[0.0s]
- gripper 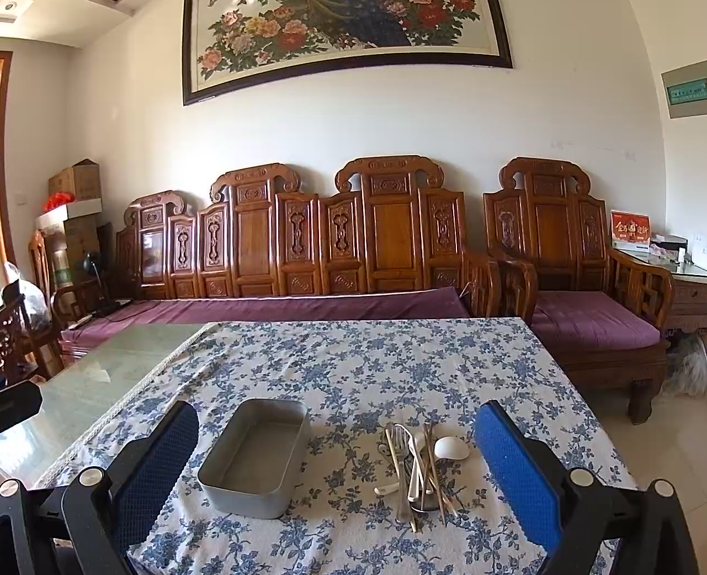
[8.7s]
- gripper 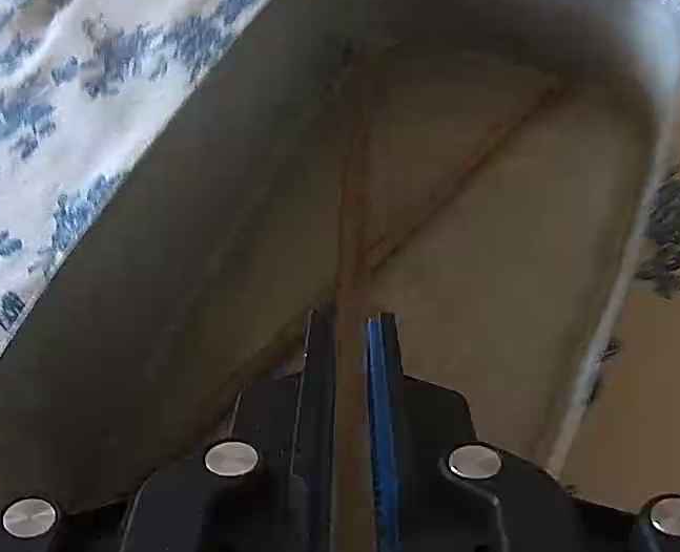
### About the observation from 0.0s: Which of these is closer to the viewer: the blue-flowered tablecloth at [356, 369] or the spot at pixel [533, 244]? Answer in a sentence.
Of the spot at pixel [533, 244] and the blue-flowered tablecloth at [356, 369], the one nearer the lens is the blue-flowered tablecloth at [356, 369].

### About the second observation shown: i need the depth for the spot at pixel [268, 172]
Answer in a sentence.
The distance between the lens and the spot at pixel [268, 172] is 0.21m.

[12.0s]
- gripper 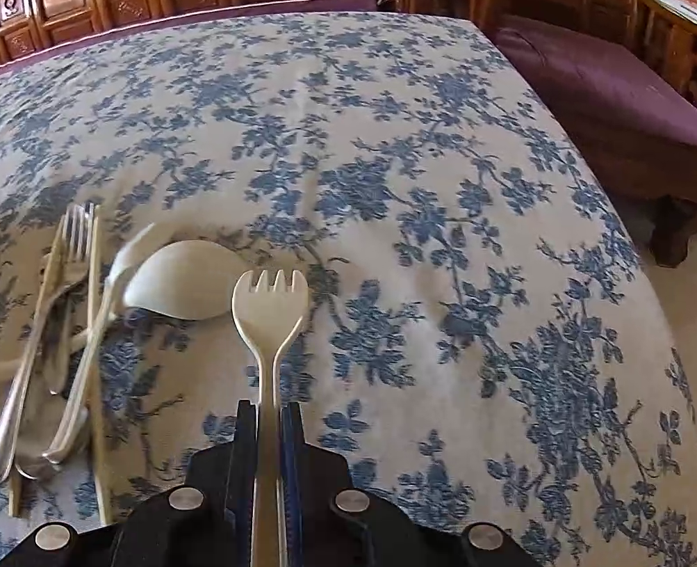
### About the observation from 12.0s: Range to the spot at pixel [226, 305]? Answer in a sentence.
Relative to the camera, the spot at pixel [226, 305] sits at a depth of 0.20m.

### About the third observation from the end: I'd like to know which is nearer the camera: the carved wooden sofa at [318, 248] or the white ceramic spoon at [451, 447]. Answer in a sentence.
Of the carved wooden sofa at [318, 248] and the white ceramic spoon at [451, 447], nearest the camera position is the white ceramic spoon.

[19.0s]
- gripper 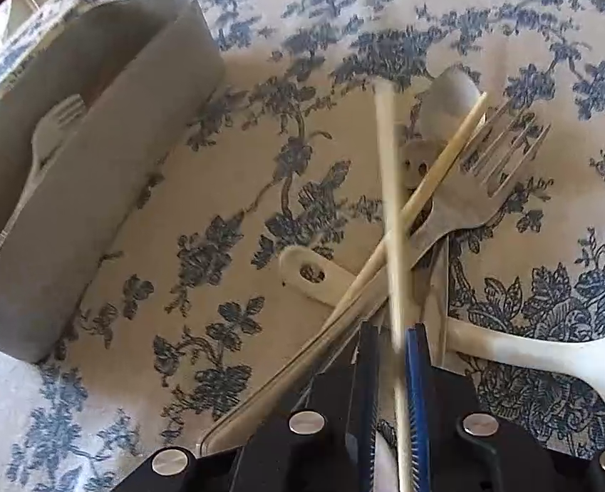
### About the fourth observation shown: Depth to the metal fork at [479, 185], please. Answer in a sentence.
The metal fork at [479, 185] is at a depth of 0.16m.

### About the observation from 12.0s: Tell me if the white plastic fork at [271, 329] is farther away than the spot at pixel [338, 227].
Nope.

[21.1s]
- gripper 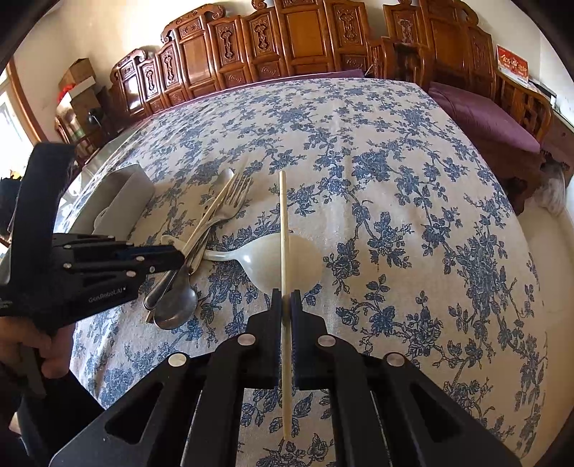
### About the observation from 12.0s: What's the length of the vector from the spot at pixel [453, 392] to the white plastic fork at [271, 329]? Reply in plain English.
Straight-line distance, the spot at pixel [453, 392] to the white plastic fork at [271, 329]: 0.09m.

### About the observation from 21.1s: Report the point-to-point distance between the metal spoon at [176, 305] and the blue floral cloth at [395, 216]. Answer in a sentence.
Measured point to point, the metal spoon at [176, 305] and the blue floral cloth at [395, 216] are 0.22m apart.

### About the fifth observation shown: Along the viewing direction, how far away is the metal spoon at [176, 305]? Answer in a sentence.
The metal spoon at [176, 305] is at a depth of 0.18m.

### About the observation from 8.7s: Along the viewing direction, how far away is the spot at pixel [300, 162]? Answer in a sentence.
The z-distance from the camera to the spot at pixel [300, 162] is 0.22m.

